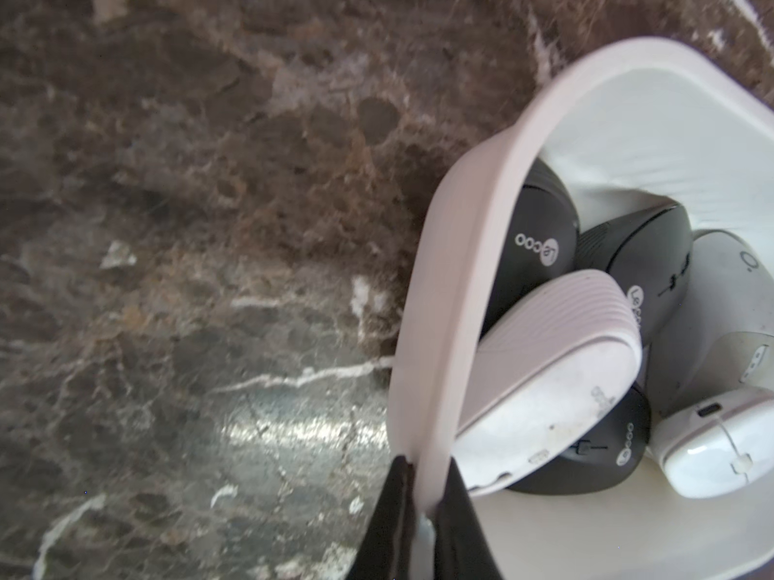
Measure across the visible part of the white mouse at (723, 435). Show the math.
Actual size ≈ 4.4 cm
Opposite edges: (707, 399), (746, 484)
Apparent size = √((746 - 707)² + (484 - 399)²) = 94 px
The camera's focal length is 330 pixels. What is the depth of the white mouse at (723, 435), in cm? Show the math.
Depth = focal length × actual size / apparent size = 330 × 4.4 / 94 = 15.4 cm
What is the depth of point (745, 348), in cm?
15.5
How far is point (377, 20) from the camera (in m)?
0.12
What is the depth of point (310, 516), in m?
0.16
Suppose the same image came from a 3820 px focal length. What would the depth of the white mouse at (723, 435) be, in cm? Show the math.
Depth = focal length × actual size / apparent size = 3820 × 4.4 / 94 = 178.8 cm
